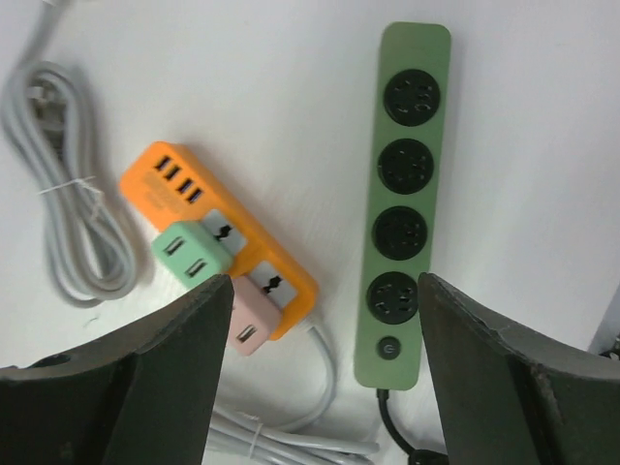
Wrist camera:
**Question:** Would turning the camera right swing it toward or away from the orange socket strip?
**Answer:** away from

**Question:** Would it be wrong to say the gripper is to the left of the orange socket strip in the wrist camera image?
**Answer:** yes

**Question:** Does moving the teal plug to the image centre require decreasing its x-coordinate?
**Answer:** no

**Question:** Quick one, camera's view: which side of the teal plug is farther from the gripper, right or left?
**Answer:** left

